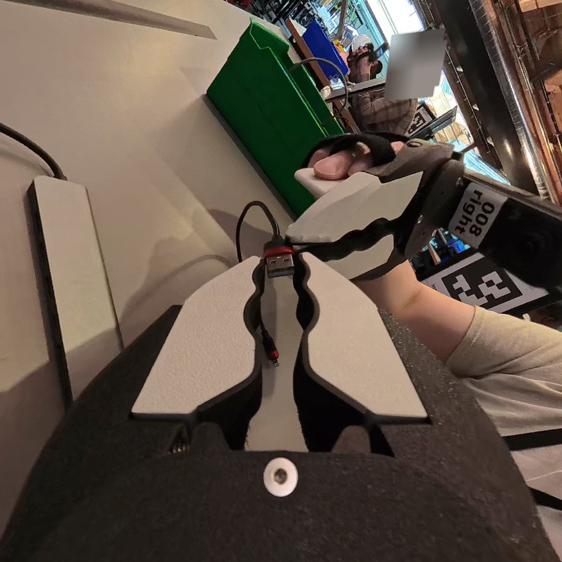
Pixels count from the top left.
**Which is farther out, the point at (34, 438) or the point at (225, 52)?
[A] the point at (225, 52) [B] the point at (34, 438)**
A

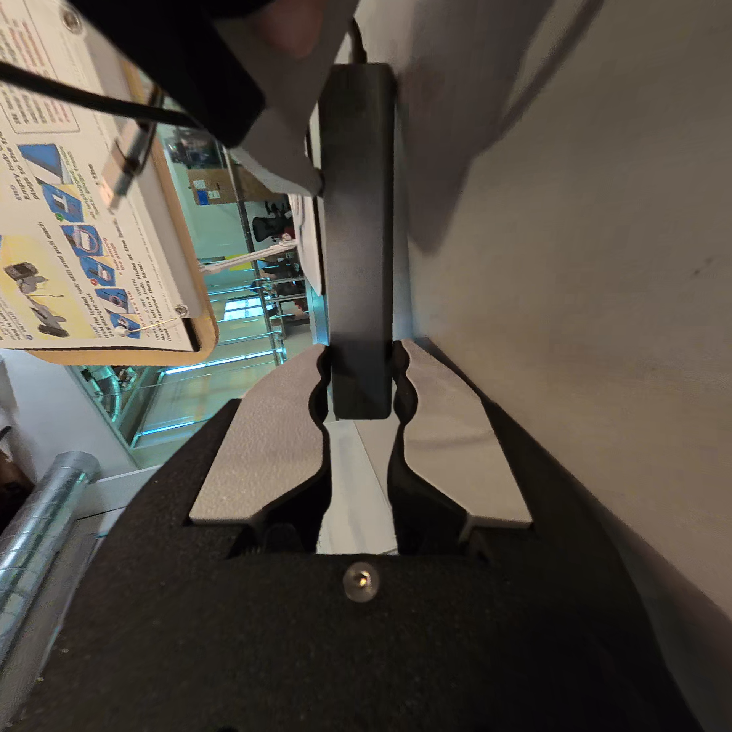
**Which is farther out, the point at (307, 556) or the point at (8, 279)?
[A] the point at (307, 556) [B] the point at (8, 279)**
B

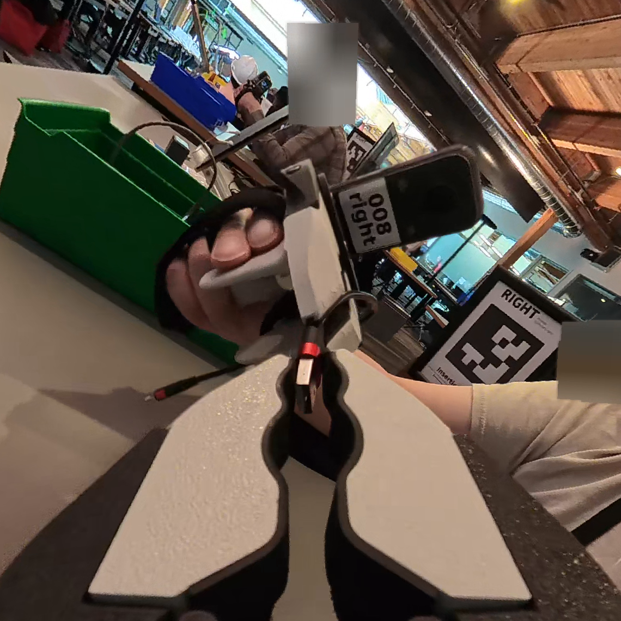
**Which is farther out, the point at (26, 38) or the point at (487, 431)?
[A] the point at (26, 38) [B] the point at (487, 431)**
A

